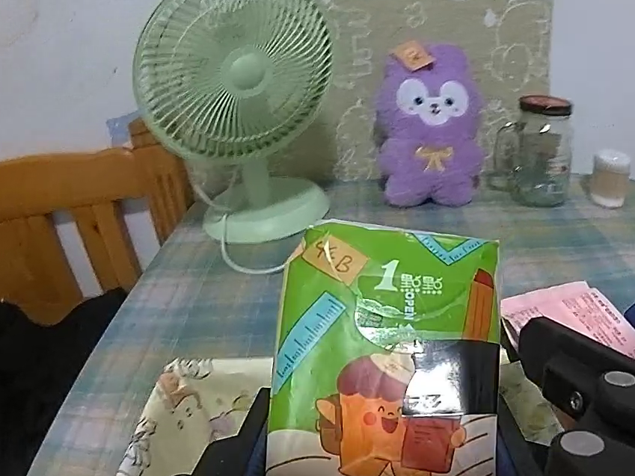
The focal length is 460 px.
**Question:** Listing the green desk fan @ (x=232, y=57) and the purple plush toy @ (x=428, y=110) by position from left to right, someone accidentally reversed the order. Which ended up first, the purple plush toy @ (x=428, y=110) or the green desk fan @ (x=232, y=57)? Answer in JSON.
**Answer:** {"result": "the purple plush toy"}

**Question:** If the green desk fan @ (x=232, y=57) stays put and the purple plush toy @ (x=428, y=110) is nudged sideways toward it, is the purple plush toy @ (x=428, y=110) nudged left or right? Answer in JSON.
**Answer:** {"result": "left"}

